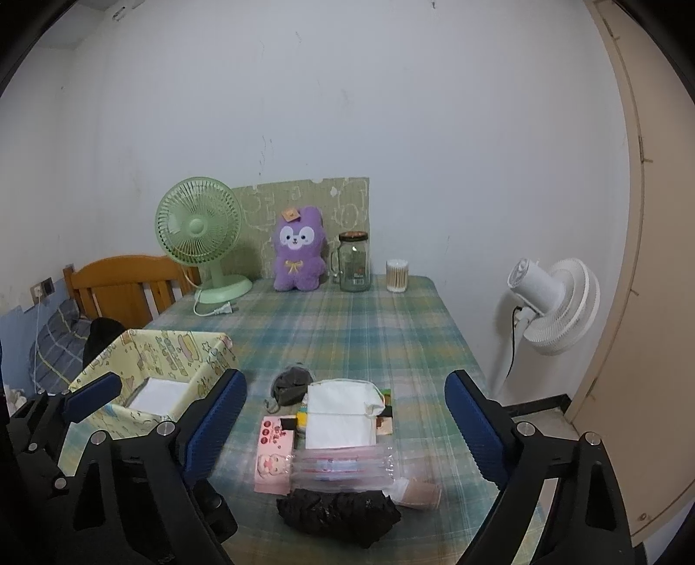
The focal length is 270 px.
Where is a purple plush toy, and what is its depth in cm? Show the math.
Position in the image: (298, 240)
Endpoints: (275, 248), (321, 248)
Size in pixels = 321 − 275 = 46 px
Real size ≈ 12.1 cm
Depth = focal length × real size / size in pixels = 270 × 12.1 / 46 = 71.0 cm
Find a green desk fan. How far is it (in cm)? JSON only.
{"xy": [199, 214], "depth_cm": 52.2}
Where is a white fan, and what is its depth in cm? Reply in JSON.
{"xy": [563, 297], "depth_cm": 53.7}
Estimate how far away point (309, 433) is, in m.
0.252
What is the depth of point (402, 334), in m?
0.478
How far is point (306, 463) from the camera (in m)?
0.220
